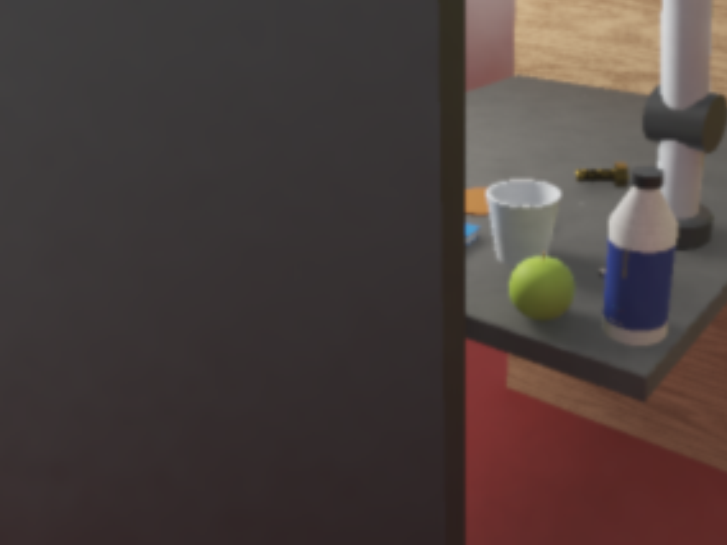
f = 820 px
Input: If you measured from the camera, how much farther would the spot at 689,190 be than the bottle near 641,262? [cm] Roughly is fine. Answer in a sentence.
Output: The distance from the camera to the spot at 689,190 exceeds that to the bottle near 641,262 by 20 centimetres.
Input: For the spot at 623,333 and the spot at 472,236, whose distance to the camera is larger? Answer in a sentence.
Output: Ranking the spot at 623,333 and the spot at 472,236 by depth, the farther comes out as the spot at 472,236.
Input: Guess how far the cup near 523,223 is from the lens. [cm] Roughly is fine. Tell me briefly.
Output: The depth of the cup near 523,223 is 89 centimetres.
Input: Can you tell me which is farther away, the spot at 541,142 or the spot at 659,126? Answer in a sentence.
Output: As for the spot at 541,142 and the spot at 659,126, the farther away is the spot at 541,142.
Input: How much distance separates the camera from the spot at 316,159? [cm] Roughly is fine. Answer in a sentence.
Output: The distance between the camera and the spot at 316,159 comes out to 43 centimetres.
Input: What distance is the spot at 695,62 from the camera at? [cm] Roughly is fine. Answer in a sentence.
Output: The distance between the lens and the spot at 695,62 is 84 centimetres.
